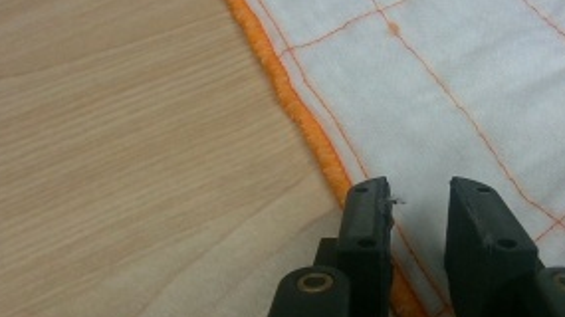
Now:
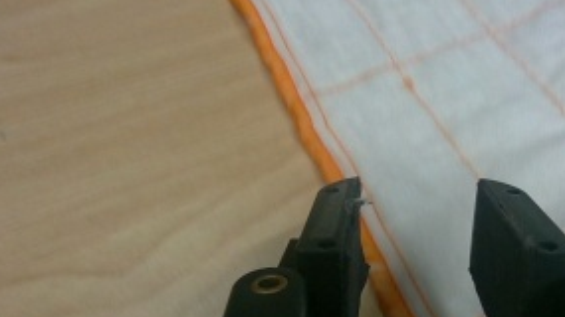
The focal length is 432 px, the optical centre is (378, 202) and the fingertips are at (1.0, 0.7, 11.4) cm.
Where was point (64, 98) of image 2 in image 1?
[50, 117]
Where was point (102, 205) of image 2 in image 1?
[95, 243]
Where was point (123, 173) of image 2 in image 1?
[118, 203]
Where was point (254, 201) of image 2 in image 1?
[266, 227]
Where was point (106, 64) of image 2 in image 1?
[94, 74]
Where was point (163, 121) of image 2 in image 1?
[159, 137]
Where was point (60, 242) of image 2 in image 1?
[51, 292]
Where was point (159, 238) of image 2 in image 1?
[161, 281]
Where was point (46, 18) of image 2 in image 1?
[29, 26]
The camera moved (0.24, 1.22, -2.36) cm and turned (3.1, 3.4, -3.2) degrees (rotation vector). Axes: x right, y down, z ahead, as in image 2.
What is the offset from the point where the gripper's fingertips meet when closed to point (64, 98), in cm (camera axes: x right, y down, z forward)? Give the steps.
In image 1: (50, 117)
Lens distortion: small
Without the rotation = (50, 117) rotated by (-3.1, -3.4, 3.2) degrees = (16, 118)
Shift in x = 16 - 64 = -48 px
Pixels from centre = 16 - 378 = -362 px
Depth = (focal length * move right - pixels from centre * move ahead) / shift = (432 * 0.24 - (-362) * (-2.36)) / (-48) = (103.68 - 854.32) / (-48) = -750.64 / (-48) = 15.6 cm
Right of the camera ~ -11.5 cm
Down from the camera ~ -3.8 cm
From the fingertips = (right, down, depth) - fingertips = (-11.5, -3.8, 15.6) - (1.0, 0.7, 11.4) = (-12.5, -4.5, 4.2) cm
Would closing now pinch that exact spot? no
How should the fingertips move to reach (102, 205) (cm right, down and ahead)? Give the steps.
In image 1: (95, 243)
Lens distortion: small
Without the rotation = (95, 243) rotated by (-3.1, -3.4, 3.2) degrees = (52, 252)
Shift in x = 52 - 102 = -50 px
Pixels from centre = 52 - 378 = -326 px
Depth = (focal length * move right - pixels from centre * move ahead) / shift = (432 * 0.24 - (-326) * (-2.36)) / (-50) = (103.68 - 769.36) / (-50) = -665.68 / (-50) = 13.3 cm
Right of the camera = (x - centre x) * depth / focal length = (102 - 378) * 13.3 / 432 = -8.5 cm
Down from the camera = (y - centre y) * depth / focal length = (205 - 202) * 13.3 / 432 = 0.1 cm
From the fingertips = (right, down, depth) - fingertips = (-8.5, 0.1, 13.3) - (1.0, 0.7, 11.4) = (-9.5, -0.6, 1.9) cm
Would closing now pinch that exact spot? no
